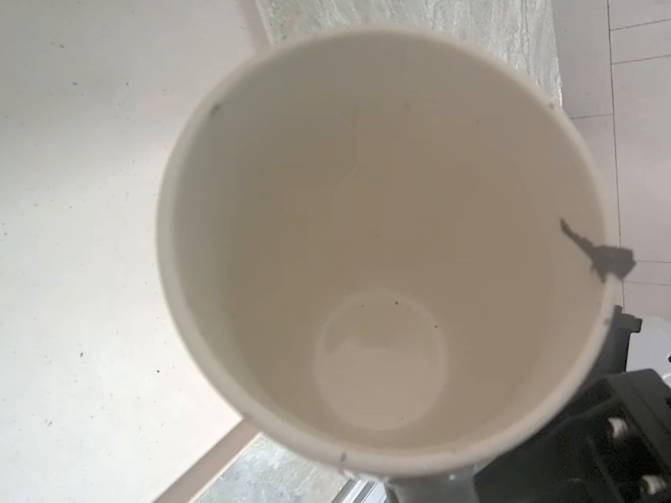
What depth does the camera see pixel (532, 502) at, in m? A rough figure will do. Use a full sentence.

The z-distance from the camera to pixel (532, 502) is 0.12 m.

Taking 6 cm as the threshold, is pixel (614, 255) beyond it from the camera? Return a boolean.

true

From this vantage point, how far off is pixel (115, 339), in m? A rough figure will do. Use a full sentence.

Looking through the camera, pixel (115, 339) is about 0.26 m away.

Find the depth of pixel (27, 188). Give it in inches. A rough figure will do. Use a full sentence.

Relative to the camera, pixel (27, 188) sits at a depth of 9 in.

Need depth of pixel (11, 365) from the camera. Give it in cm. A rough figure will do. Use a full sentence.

Measured from the camera, pixel (11, 365) is 24 cm away.

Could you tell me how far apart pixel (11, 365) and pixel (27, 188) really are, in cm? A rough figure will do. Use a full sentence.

Measured in 3D, the distance from pixel (11, 365) to pixel (27, 188) is 7 cm.

